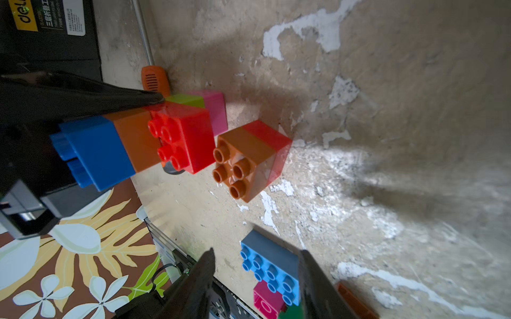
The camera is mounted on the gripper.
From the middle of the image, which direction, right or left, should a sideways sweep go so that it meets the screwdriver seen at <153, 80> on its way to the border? left
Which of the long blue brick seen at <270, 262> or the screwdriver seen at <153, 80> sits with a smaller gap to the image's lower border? the long blue brick
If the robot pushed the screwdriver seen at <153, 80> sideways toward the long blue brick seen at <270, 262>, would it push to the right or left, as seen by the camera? right
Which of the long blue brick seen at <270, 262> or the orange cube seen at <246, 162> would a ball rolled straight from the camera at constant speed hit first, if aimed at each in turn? the orange cube
